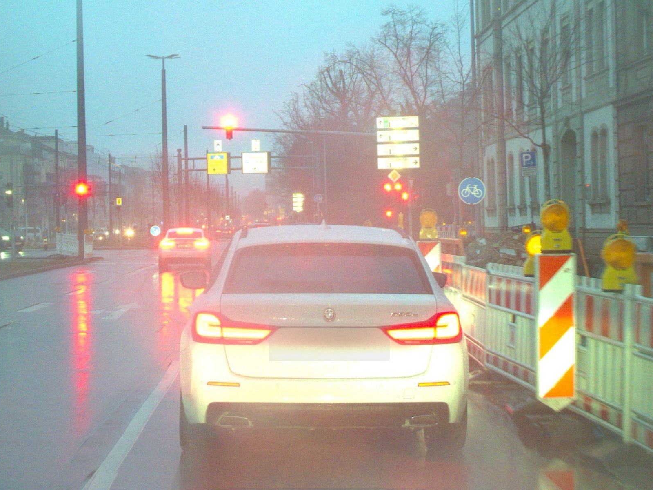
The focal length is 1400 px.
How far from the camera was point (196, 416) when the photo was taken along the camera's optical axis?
7755 mm

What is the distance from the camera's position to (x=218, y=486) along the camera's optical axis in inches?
303

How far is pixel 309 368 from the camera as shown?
775cm

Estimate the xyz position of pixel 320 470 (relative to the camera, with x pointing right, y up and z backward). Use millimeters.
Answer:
(-35, -1232, -7713)

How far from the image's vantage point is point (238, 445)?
7700mm

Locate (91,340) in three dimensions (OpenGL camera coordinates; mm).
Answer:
(-1290, -521, -7663)

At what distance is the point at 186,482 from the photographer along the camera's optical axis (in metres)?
7.68

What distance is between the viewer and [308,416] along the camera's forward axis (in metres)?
7.72

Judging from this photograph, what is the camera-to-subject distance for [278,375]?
7.74m

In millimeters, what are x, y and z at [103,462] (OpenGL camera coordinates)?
(-1220, -1183, -7652)

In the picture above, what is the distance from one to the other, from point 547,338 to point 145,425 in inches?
131

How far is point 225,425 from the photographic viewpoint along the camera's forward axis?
7.71 meters

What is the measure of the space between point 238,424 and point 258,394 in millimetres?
202

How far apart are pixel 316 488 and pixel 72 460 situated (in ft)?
4.38

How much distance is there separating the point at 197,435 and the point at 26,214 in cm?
5438

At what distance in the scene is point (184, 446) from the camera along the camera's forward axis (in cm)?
771

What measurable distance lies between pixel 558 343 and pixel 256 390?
2.93 meters

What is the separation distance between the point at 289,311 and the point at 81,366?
1.18 meters
